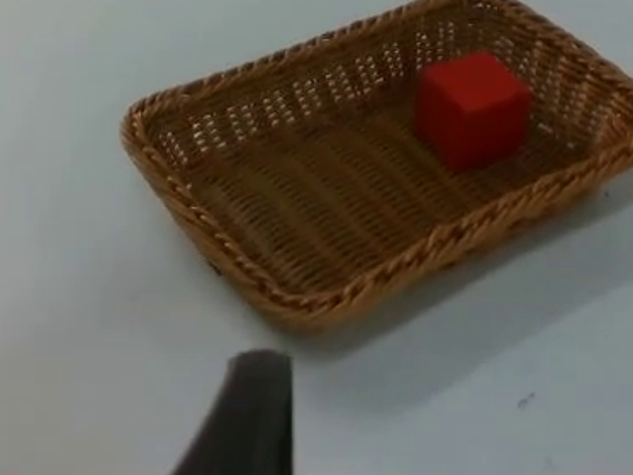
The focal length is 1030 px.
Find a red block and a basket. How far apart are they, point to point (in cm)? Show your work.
Red block: pixel (472, 112), depth ~ 60.7 cm
Basket: pixel (287, 162), depth ~ 64.8 cm
Difference in the image plane ~ 11.2 cm
Depth difference = 64.8 - 60.7 = 4.1 cm
Straight-line distance = sqrt(difference in the image plane**2 + depth difference**2) = sqrt(11.2**2 + 4.1**2) = 11.9 cm
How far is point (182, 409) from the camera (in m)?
0.53
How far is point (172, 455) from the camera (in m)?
0.50
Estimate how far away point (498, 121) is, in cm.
62.3
